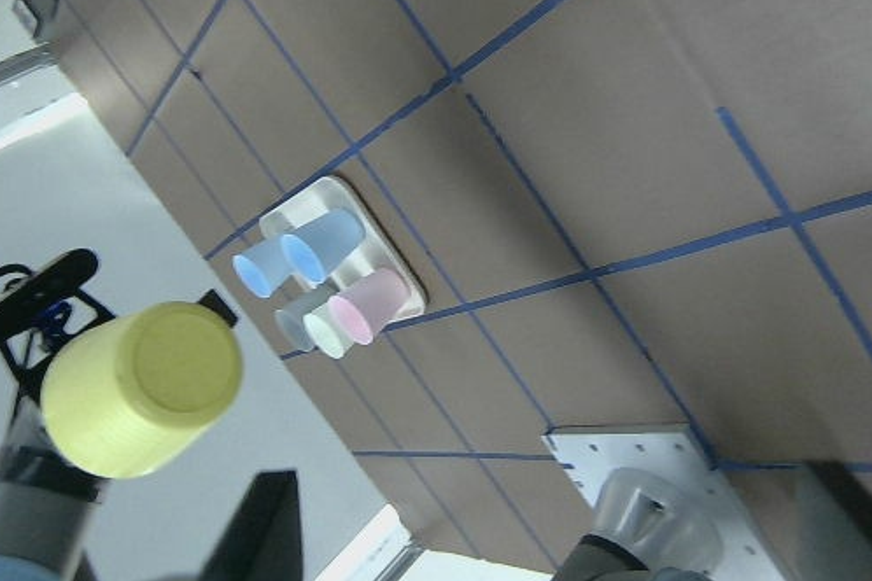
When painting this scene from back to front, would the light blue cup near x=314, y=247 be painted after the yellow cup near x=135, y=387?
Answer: no
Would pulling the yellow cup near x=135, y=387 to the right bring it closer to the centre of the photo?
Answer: yes
